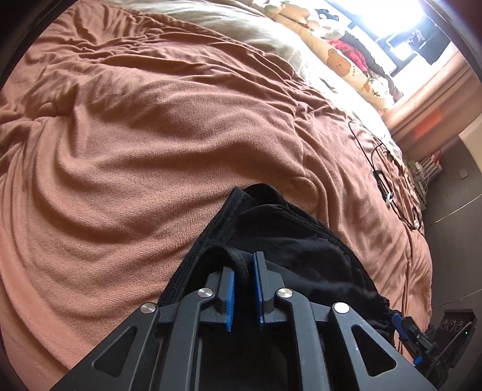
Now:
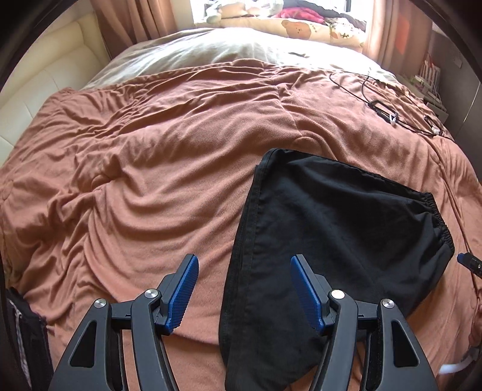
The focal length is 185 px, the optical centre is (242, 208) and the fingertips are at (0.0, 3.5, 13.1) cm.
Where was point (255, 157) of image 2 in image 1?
[238, 175]
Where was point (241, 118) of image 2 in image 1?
[244, 116]
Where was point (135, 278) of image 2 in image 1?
[32, 273]
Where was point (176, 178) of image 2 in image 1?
[124, 153]
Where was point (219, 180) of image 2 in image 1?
[178, 185]
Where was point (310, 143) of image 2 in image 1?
[310, 189]
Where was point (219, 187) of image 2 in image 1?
[174, 196]
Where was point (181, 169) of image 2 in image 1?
[138, 143]
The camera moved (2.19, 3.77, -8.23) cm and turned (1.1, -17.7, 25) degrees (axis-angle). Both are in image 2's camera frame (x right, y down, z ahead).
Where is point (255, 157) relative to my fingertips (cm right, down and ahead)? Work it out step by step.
In image 1: (238, 175)
Lens distortion: small
Corrected for the turn = (238, 175) rotated by (-1.1, 17.7, -25) degrees = (281, 170)
Shift in x = 281 − 255 = 26 px
Pixels from centre = 281 − 242 = 39 px
Depth = (focal length × move right − pixels from centre × move ahead) ÷ shift = (185 × 2.19 − 39 × (-8.23)) ÷ 26 = (405.15 − (-320.97)) ÷ 26 = 726.12 ÷ 26 = 27.9 cm
Right of the camera ≈ 2.1 cm
Down from the camera ≈ -7.8 cm
From the fingertips = (right, down, depth) − fingertips = (2.1, -7.8, 27.9) − (0.0, 3.5, 13.1) = (2.1, -11.3, 14.8) cm
Between the fingers? no
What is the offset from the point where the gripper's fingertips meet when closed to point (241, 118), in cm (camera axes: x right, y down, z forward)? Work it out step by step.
In image 1: (244, 116)
Lens distortion: too large to triangulate
Depth by eye ≈ 31.0 cm
Right of the camera ≈ -0.2 cm
Down from the camera ≈ -16.3 cm
From the fingertips = (right, down, depth) − fingertips = (-0.2, -16.3, 31.0) − (0.0, 3.5, 13.1) = (-0.2, -19.8, 17.9) cm
Between the fingers? no
